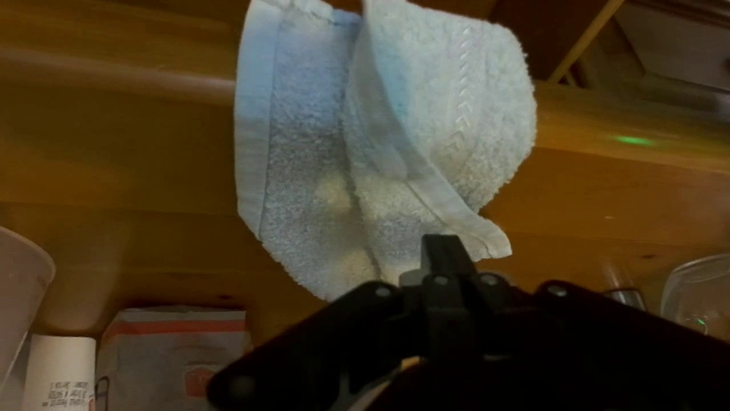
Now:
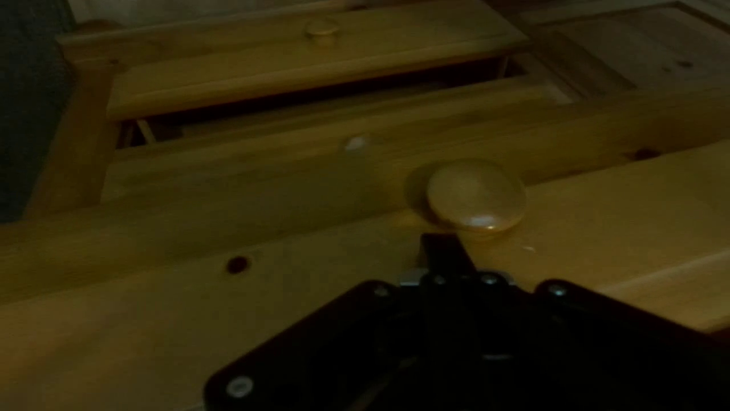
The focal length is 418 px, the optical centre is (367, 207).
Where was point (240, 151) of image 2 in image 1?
out of view
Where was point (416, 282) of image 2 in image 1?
on the gripper
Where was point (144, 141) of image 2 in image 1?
out of view
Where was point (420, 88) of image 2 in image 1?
out of view
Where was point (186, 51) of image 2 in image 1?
out of view
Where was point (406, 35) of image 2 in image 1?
out of view
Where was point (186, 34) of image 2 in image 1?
out of view
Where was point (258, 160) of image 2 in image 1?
out of view
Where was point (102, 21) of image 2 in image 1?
out of view
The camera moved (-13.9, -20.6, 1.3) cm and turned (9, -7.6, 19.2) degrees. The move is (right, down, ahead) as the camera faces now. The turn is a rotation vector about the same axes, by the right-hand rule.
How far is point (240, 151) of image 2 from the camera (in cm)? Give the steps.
Match in image 1: out of view, so can't triangulate
Estimated depth ≈ 44.1 cm
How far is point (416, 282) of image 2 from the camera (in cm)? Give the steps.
Match in image 1: it moves with the camera, so can't triangulate
Estimated depth ≈ 13.5 cm
